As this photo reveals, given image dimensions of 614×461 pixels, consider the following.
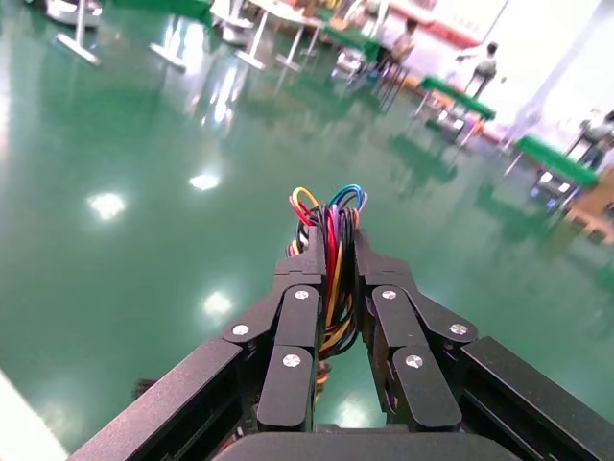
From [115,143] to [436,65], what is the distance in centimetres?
461.9

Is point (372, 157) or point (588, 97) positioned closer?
point (372, 157)

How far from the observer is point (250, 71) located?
457.4 centimetres

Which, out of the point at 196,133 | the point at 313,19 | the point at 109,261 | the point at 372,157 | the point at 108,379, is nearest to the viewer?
the point at 108,379

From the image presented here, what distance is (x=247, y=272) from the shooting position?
6.708 feet

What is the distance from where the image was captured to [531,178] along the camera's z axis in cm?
503.8

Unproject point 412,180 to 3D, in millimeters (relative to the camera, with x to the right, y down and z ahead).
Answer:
(954, -457, 3800)

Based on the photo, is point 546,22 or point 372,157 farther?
point 546,22

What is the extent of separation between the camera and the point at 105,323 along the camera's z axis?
1.571 meters

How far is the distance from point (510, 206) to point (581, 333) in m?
1.666

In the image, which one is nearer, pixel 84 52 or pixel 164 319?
pixel 164 319

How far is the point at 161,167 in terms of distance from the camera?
2471 mm

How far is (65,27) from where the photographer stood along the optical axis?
11.730 feet

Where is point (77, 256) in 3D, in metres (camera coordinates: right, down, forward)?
(-0.969, 0.112, 1.763)

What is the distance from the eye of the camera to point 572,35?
4.972m

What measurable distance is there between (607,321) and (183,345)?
311.6 centimetres

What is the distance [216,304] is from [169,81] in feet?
7.906

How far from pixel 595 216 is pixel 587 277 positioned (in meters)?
1.486

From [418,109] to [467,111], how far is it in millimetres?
636

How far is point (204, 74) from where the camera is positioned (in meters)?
3.953

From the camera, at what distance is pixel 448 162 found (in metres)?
4.516

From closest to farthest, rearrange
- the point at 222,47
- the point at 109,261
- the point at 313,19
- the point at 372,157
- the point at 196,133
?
the point at 109,261, the point at 196,133, the point at 372,157, the point at 222,47, the point at 313,19

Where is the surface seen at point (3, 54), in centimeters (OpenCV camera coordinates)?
(-207.3, -120.2, 286.1)
